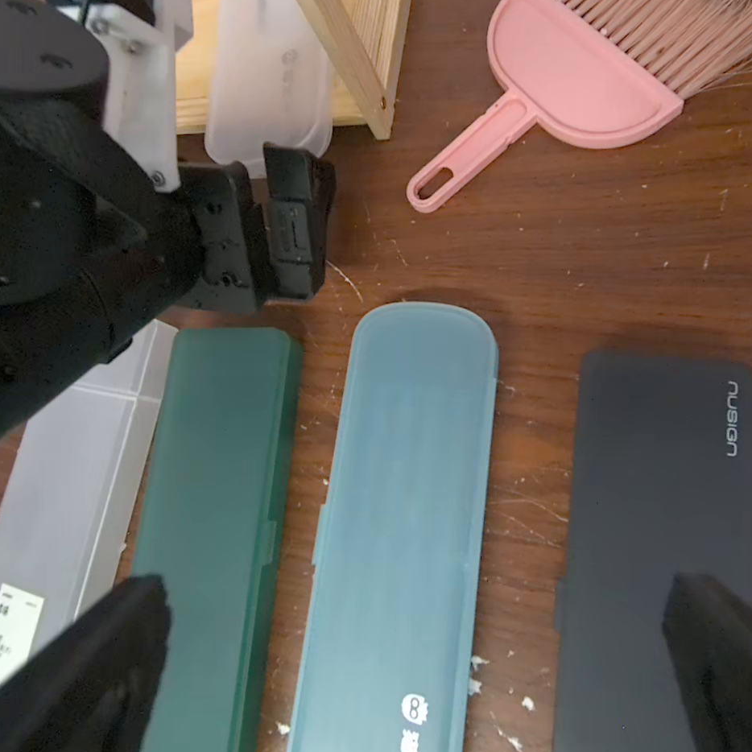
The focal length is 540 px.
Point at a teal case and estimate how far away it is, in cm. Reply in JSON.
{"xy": [378, 719], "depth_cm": 22.8}
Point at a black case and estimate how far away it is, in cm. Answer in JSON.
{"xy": [668, 485], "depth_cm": 21.6}
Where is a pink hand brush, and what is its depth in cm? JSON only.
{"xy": [630, 25], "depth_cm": 29.9}
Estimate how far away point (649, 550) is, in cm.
21.2
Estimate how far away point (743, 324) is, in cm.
24.6
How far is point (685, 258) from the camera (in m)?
0.26
